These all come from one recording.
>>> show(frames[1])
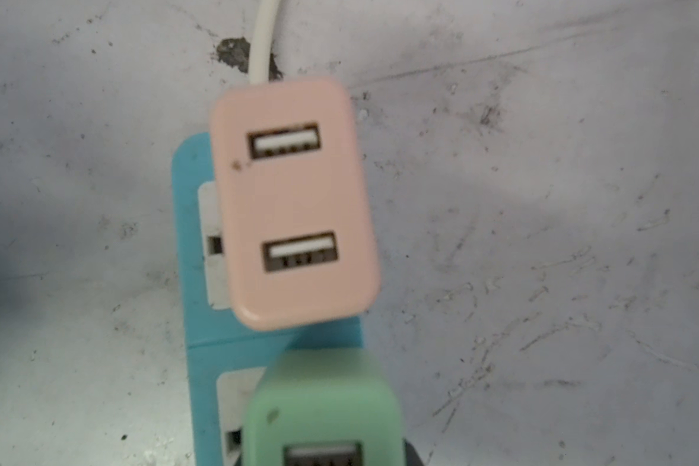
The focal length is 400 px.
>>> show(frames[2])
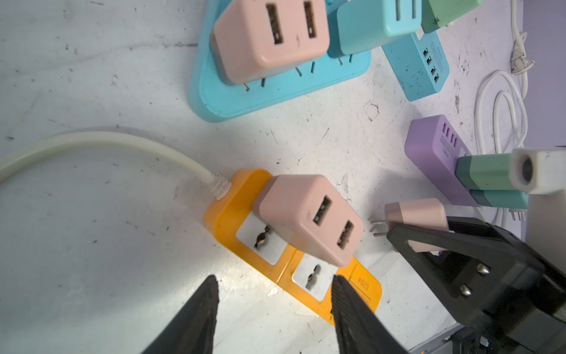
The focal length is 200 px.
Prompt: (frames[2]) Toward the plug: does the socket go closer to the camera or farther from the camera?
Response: closer

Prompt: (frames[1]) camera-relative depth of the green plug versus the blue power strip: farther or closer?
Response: closer

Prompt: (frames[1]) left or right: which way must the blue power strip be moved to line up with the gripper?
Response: right

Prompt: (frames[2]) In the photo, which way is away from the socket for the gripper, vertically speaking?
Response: down

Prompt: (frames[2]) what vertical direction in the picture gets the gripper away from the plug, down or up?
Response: down

